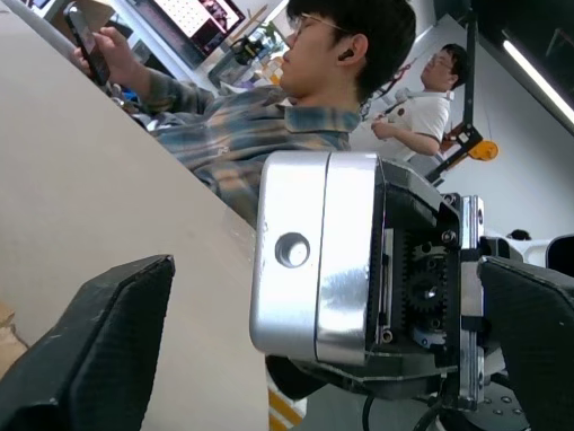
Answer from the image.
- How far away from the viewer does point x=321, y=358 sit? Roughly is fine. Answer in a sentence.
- Its depth is about 9cm.
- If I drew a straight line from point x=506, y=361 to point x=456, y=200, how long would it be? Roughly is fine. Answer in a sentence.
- That's roughly 6cm.
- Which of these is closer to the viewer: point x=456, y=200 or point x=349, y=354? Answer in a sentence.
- The closer one is point x=349, y=354.
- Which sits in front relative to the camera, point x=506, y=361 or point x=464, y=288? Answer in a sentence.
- Pretty sure it's point x=506, y=361.
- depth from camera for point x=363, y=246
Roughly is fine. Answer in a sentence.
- Its depth is about 9cm.
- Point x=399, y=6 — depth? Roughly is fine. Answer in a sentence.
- The depth is 85cm.
